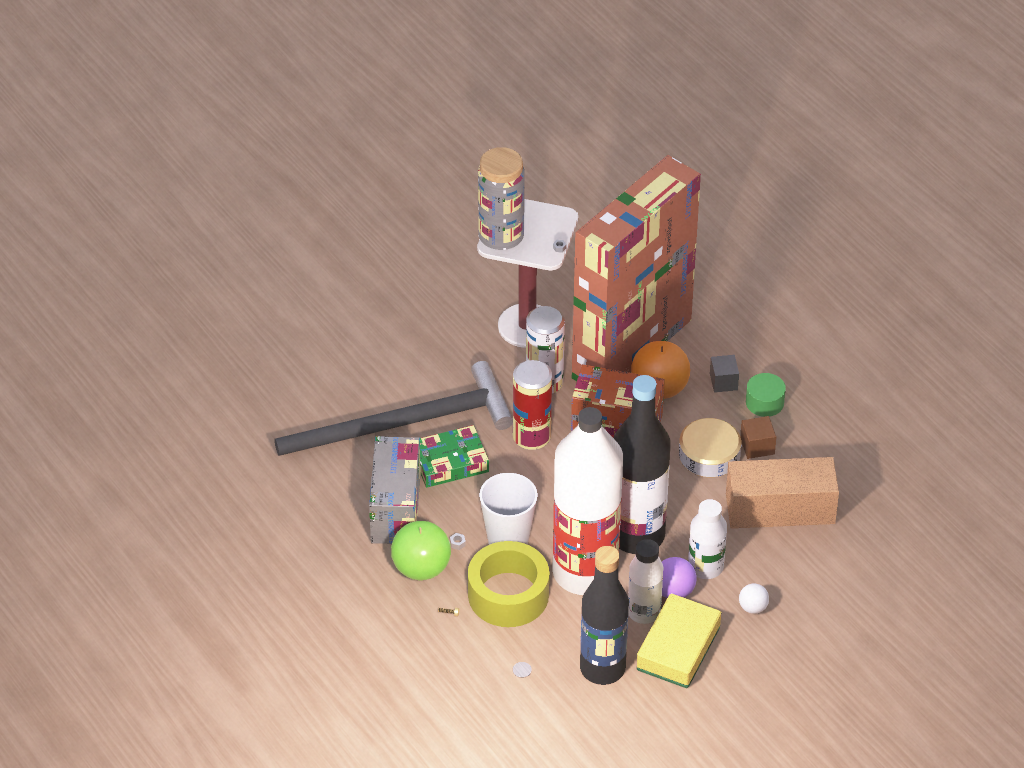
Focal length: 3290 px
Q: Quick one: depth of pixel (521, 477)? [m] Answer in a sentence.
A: The estimated depth of pixel (521, 477) from the camera is 4.39 m.
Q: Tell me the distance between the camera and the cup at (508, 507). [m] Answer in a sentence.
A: Along the camera's viewing axis, the cup at (508, 507) is 4.44 m out.
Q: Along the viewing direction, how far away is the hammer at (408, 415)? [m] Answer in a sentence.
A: The hammer at (408, 415) appears at a camera distance of 4.57 m.
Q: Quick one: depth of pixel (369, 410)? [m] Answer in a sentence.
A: The estimated depth of pixel (369, 410) from the camera is 4.60 m.
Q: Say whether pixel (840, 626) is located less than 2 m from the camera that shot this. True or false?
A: false
